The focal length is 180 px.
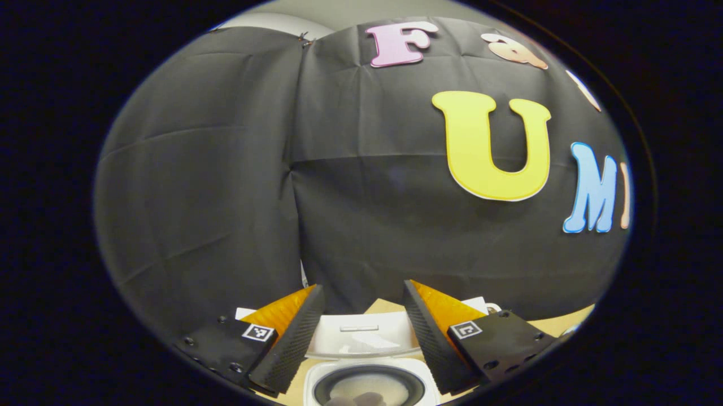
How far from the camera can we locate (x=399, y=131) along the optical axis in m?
0.47

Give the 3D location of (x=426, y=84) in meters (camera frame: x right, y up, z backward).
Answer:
(0.190, 0.400, -0.390)

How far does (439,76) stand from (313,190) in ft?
2.03

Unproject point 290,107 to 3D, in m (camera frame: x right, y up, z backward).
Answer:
(-0.292, 0.457, -0.602)

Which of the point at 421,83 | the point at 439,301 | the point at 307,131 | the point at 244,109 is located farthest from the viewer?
the point at 307,131

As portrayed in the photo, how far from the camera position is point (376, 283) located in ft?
2.02

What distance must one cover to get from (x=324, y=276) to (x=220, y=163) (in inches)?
25.01

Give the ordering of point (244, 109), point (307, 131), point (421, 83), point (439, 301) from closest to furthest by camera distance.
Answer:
1. point (439, 301)
2. point (421, 83)
3. point (244, 109)
4. point (307, 131)

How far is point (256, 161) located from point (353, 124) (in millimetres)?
368

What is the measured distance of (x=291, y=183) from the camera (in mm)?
671

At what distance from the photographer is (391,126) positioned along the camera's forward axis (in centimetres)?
48.1

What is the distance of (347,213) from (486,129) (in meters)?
0.52

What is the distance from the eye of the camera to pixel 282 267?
0.66 metres

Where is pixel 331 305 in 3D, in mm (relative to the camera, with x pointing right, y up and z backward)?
(-142, -546, -734)

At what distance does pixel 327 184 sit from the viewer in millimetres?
632

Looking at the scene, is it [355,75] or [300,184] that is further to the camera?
[300,184]

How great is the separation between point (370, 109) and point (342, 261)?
614 mm

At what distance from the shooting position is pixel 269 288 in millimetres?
608

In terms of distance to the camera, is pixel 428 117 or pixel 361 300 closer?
pixel 428 117

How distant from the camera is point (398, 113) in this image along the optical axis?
0.46 meters

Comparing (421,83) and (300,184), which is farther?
(300,184)

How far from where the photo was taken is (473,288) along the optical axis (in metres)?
0.48

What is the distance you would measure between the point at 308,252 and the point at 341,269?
0.559 ft
